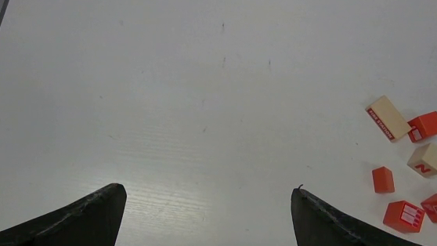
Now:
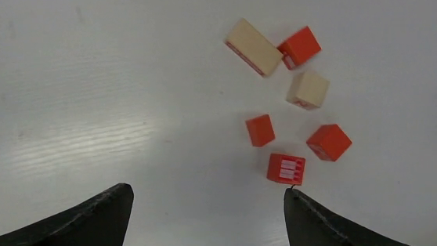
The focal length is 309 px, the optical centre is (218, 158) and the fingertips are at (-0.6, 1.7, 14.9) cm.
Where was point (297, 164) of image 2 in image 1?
[417, 213]
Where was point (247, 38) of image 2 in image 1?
[386, 109]
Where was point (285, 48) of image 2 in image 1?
[415, 123]
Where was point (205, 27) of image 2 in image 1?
[353, 96]
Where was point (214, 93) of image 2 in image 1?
[351, 143]
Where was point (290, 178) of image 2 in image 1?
[410, 222]
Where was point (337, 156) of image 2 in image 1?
out of view
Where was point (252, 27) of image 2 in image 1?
[391, 103]
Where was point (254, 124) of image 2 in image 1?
[379, 174]
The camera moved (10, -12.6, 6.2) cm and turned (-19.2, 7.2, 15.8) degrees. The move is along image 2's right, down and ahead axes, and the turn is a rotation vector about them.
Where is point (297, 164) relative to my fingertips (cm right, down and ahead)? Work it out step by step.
Same point in image 1: (417, 213)
Lens distortion: small
Corrected for the turn = (417, 213) rotated by (19.2, -7.2, -15.8) degrees = (363, 61)
Shift in y = 61 - 164 = -103 px
Pixels from centre = 61 - 158 = -97 px
Depth = (focal length * move down - pixels from centre * move ahead) / shift = (309 * (-12.6) - (-97) * 6.2) / (-103) = (-3893.4 - (-601.4)) / (-103) = -3292 / (-103) = 32.0 cm
Right of the camera = (x - centre x) * depth / focal length = (297 - 218) * 32.0 / 309 = 8.2 cm
Down from the camera = (y - centre y) * depth / focal length = (164 - 158) * 32.0 / 309 = 0.6 cm
Offset = (right, down, depth) - fingertips = (8.2, 0.6, 32.0) - (-0.6, 1.7, 14.9) = (8.8, -1.1, 17.1) cm
Would the fingertips close on that exact spot? no
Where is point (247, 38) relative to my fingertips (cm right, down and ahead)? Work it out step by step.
Same point in image 1: (386, 109)
Lens distortion: small
Corrected for the turn = (386, 109) rotated by (19.2, -7.2, -15.8) degrees = (323, -45)
Shift in y = -45 - 38 = -83 px
Pixels from centre = -45 - 158 = -203 px
Depth = (focal length * move down - pixels from centre * move ahead) / shift = (309 * (-12.6) - (-203) * 6.2) / (-83) = (-3893.4 - (-1258.6)) / (-83) = -2634.8 / (-83) = 31.7 cm
Right of the camera = (x - centre x) * depth / focal length = (247 - 218) * 31.7 / 309 = 3.0 cm
Down from the camera = (y - centre y) * depth / focal length = (38 - 158) * 31.7 / 309 = -12.3 cm
Offset = (right, down, depth) - fingertips = (3.0, -12.3, 31.7) - (-0.6, 1.7, 14.9) = (3.6, -14.0, 16.8) cm
Would the fingertips close on that exact spot? no
